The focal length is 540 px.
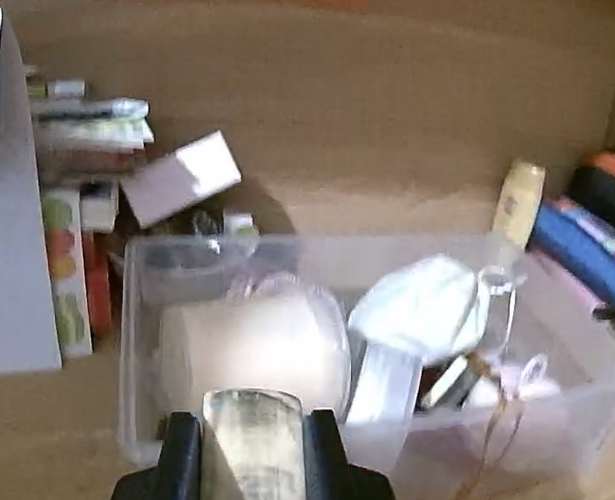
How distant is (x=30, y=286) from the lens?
0.263 meters

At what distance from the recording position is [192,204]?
34.6cm

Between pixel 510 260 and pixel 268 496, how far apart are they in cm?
29.3

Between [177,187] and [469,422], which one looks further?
[177,187]

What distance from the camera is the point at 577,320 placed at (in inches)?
11.21

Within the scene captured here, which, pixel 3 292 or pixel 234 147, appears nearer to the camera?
pixel 3 292

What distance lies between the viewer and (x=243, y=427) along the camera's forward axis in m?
0.111

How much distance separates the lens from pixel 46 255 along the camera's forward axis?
0.259 meters

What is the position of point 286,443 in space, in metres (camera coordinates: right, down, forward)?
(-0.004, 0.041, 0.109)

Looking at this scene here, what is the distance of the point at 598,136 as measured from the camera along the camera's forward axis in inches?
20.58

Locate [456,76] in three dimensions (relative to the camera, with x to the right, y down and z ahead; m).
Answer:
(0.131, -0.151, 0.436)

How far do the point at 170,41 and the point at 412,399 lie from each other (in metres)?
0.281

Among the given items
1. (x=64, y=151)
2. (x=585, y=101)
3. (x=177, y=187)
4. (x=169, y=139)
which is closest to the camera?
(x=64, y=151)

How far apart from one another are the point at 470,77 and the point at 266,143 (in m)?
0.193

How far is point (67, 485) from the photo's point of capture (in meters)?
0.220

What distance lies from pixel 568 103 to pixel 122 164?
439 mm

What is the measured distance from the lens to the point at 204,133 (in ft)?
1.265

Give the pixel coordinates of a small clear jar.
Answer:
(253, 468)
